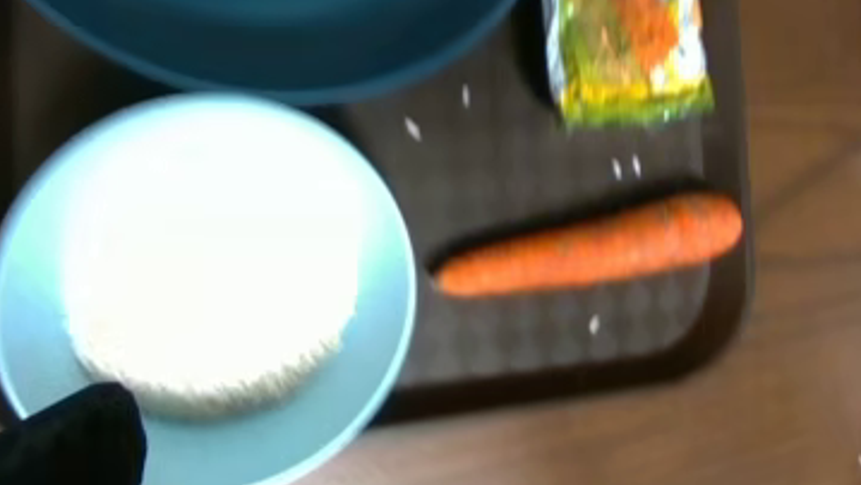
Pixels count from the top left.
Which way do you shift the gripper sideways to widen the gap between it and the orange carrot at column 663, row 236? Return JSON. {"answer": "left"}
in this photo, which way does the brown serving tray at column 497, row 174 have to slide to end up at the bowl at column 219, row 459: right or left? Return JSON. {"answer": "left"}
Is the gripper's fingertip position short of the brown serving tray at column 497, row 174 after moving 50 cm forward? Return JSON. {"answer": false}
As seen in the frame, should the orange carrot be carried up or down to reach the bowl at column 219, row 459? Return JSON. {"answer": "down"}
